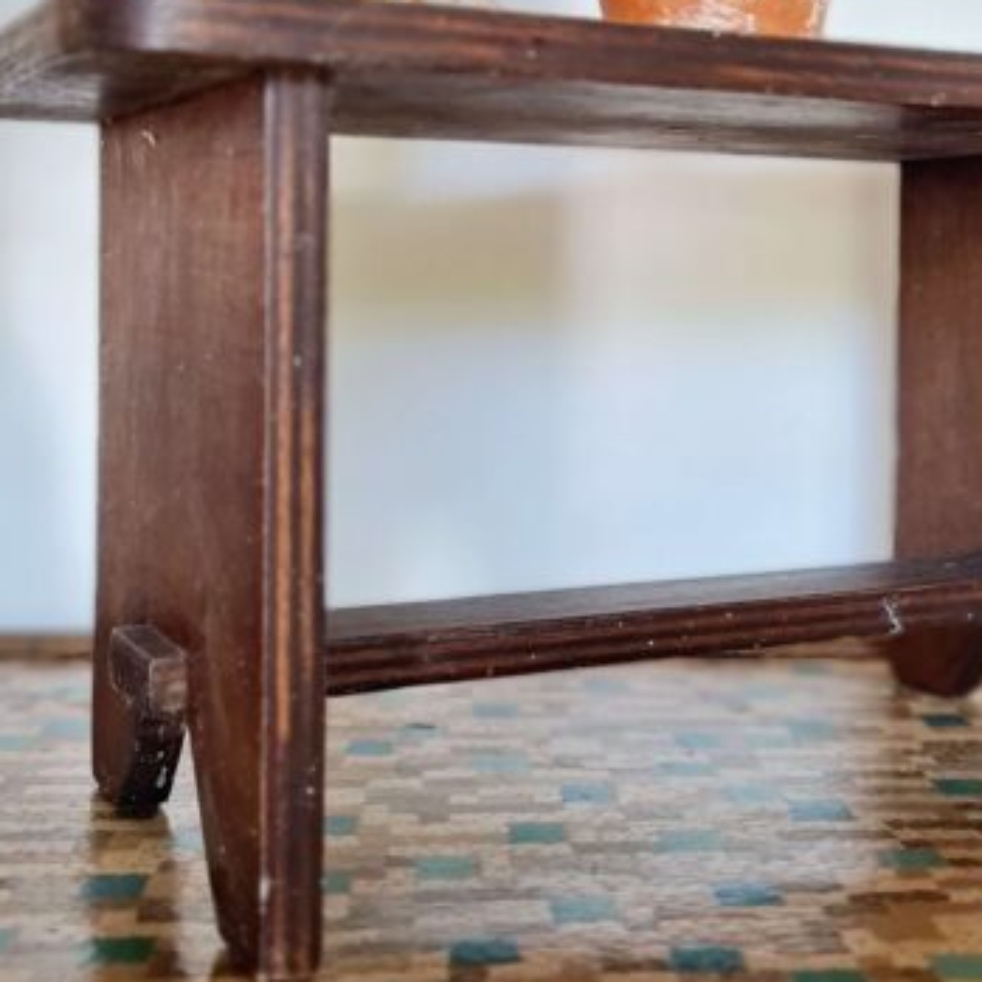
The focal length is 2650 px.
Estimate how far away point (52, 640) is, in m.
0.911
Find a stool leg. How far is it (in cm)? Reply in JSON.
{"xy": [220, 482], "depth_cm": 62.2}
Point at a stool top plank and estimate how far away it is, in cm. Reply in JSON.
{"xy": [614, 83], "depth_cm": 61.7}
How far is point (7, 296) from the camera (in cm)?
91.1
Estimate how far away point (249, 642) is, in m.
0.606
